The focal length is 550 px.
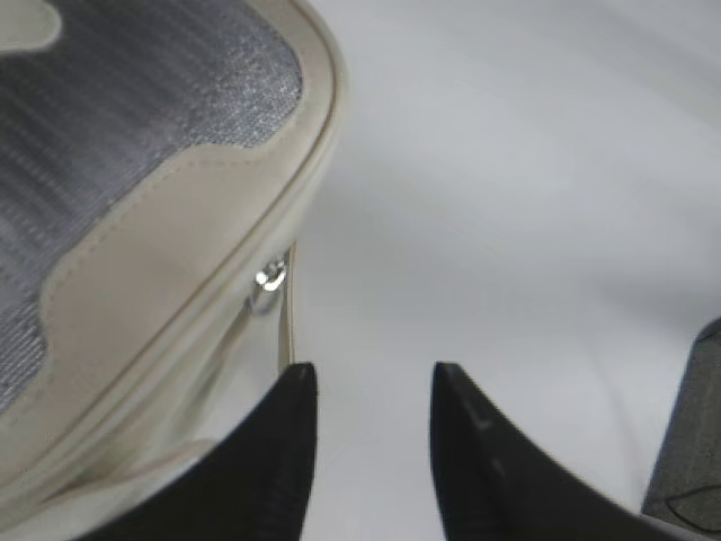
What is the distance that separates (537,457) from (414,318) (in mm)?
213

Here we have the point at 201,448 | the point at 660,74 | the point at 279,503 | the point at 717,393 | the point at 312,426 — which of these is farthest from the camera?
the point at 660,74

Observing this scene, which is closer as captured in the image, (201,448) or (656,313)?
(201,448)

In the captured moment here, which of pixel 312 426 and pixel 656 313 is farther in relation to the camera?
pixel 656 313

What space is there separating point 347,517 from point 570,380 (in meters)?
0.137

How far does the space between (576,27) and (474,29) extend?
8.4cm

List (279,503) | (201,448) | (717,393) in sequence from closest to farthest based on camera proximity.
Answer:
(279,503) → (201,448) → (717,393)

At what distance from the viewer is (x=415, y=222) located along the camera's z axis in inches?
12.62

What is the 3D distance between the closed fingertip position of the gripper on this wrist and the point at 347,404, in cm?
15.4

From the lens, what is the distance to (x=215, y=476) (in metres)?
0.076

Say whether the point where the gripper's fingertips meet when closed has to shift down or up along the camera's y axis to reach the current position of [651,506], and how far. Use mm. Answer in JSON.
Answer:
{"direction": "down", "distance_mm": 91}

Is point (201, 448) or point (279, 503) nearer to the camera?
point (279, 503)

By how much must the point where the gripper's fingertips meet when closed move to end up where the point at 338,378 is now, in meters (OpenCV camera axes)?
(-0.014, 0.027, 0.154)

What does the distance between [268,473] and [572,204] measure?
1.031ft

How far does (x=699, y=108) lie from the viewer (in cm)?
40.8

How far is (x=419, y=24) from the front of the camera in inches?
15.39

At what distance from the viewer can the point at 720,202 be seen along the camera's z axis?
14.69 inches

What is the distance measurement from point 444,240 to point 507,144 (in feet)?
0.288

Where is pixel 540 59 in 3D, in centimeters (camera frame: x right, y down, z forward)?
(12.8, -13.8, 39.9)

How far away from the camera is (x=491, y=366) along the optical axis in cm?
29.2

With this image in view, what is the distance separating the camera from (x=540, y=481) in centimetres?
7.5

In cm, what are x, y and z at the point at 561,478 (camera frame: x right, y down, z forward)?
(2.7, 3.1, 7.6)

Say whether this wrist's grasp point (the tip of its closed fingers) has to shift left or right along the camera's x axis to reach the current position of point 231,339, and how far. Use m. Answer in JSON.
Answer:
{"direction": "left", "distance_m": 0.066}

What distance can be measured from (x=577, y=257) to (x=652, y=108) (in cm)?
14.8

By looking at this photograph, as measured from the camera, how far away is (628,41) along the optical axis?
426mm

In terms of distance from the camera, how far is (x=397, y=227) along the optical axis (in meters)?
0.317

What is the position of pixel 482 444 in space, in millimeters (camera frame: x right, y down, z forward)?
(18, 29, 84)
